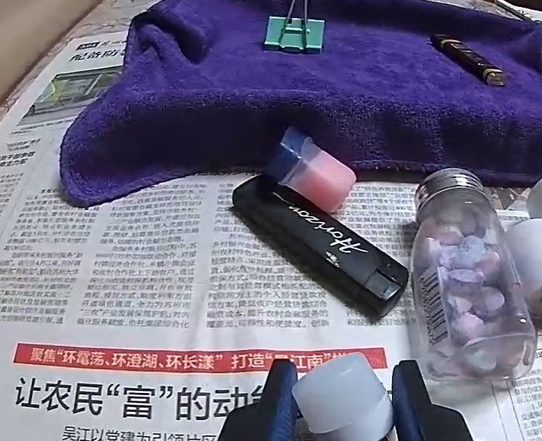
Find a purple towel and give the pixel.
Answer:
(351, 86)

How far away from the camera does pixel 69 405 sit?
0.397 feet

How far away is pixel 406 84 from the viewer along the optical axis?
267mm

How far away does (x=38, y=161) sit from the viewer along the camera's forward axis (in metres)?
0.213

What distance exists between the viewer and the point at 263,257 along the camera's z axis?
0.548 ft

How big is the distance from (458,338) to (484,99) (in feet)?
0.692

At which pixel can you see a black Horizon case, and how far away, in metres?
(319, 253), 0.155 metres

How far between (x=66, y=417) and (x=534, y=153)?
24.1 centimetres

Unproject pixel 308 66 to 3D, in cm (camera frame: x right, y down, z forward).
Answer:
(2.3, -10.5, 27.7)

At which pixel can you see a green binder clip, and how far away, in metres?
[293,33], 0.294 metres

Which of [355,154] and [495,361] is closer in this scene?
[495,361]

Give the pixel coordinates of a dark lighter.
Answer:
(470, 58)

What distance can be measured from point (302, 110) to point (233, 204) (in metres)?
0.050

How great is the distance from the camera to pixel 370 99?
0.184 metres

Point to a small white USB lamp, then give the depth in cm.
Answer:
(347, 411), 9.3 cm

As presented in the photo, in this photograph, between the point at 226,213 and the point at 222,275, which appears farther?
the point at 226,213

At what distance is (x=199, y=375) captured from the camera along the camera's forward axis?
13.1cm

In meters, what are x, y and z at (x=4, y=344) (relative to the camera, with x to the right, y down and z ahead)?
(-0.104, 0.043, 0.135)

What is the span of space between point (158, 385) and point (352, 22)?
0.327 metres

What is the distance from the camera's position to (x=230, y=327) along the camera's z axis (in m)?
0.144

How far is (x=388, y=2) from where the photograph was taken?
332 mm

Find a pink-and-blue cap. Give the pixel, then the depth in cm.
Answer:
(313,173), 16.5 cm

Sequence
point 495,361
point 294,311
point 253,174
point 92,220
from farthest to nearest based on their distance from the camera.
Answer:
point 253,174 → point 92,220 → point 294,311 → point 495,361
